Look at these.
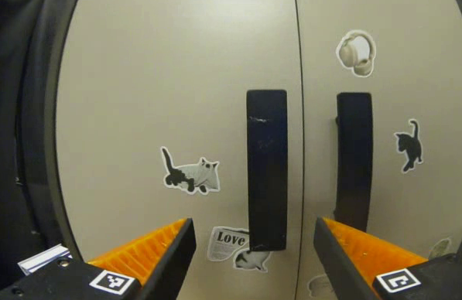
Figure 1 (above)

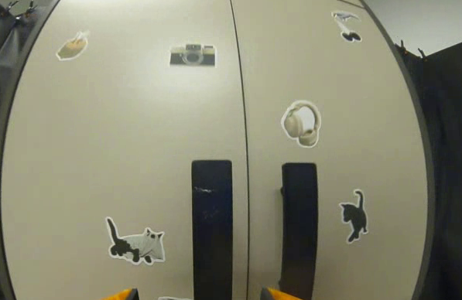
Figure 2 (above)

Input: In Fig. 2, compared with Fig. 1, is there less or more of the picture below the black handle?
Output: Less
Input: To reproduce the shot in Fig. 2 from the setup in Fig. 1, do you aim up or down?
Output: Up
